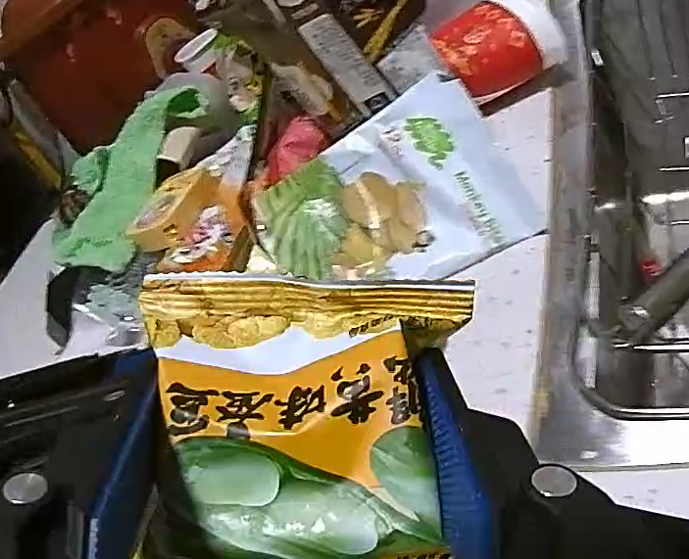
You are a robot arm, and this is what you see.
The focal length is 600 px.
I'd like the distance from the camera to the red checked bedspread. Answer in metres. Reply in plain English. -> I can't spot any red checked bedspread.
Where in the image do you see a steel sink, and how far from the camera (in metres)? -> (611,396), 0.214 m
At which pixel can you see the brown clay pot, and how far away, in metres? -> (91,15), 0.462 m
